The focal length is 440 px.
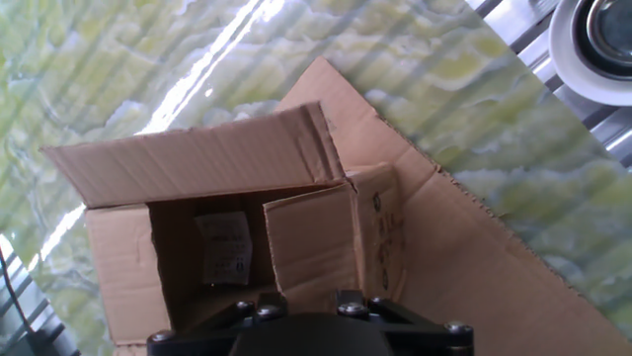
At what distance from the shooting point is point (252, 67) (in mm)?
437

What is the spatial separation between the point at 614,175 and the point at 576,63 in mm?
90

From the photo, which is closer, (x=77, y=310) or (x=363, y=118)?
(x=363, y=118)

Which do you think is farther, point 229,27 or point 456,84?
point 229,27

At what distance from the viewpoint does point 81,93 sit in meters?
0.523

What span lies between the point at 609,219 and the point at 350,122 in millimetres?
217

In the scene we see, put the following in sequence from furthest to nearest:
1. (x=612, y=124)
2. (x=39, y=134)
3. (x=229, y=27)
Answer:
(x=39, y=134), (x=229, y=27), (x=612, y=124)

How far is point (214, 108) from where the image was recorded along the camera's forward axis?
1.504ft

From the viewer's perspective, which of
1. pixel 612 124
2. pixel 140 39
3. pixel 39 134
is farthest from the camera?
pixel 39 134

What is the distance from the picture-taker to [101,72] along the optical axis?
0.508 m

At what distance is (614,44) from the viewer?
1.035ft

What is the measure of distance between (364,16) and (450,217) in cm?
18.9

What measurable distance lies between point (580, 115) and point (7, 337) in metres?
0.749

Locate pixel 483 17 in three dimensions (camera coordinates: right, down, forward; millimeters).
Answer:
(131, -125, 358)

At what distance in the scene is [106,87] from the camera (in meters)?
0.508

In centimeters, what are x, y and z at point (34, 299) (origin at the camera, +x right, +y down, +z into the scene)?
(-37.9, 16.6, 59.5)

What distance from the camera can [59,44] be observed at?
526 millimetres

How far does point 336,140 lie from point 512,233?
167mm

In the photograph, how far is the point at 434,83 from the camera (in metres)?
0.376

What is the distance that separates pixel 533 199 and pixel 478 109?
0.084m

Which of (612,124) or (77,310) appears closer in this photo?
(612,124)

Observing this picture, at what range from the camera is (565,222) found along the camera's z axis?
352mm

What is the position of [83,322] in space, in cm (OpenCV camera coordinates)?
(-29.7, 18.8, 56.5)
